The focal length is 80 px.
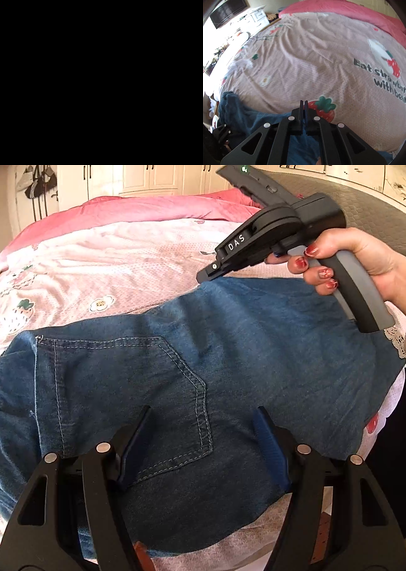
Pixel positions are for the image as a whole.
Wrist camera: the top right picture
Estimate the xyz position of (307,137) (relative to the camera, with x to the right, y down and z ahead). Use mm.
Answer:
(5, 83, 100)

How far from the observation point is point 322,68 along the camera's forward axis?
0.530 feet

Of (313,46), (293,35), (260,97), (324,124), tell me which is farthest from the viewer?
(293,35)

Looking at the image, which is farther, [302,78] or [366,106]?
[302,78]

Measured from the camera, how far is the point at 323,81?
14.8 centimetres

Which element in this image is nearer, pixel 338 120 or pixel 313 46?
pixel 338 120

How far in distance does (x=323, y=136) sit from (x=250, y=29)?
1604 millimetres

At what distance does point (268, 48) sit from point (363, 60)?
0.322m

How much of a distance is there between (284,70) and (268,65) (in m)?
0.072

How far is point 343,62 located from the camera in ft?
0.511

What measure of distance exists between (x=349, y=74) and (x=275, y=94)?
16.4 centimetres

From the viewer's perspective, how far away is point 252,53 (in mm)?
293

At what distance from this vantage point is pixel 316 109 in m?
0.129

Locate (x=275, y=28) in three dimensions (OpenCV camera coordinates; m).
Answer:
(-0.187, -0.355, 0.390)

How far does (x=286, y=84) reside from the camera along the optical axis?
0.169 meters

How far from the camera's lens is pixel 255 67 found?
0.234 meters

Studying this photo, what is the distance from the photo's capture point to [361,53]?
0.153m
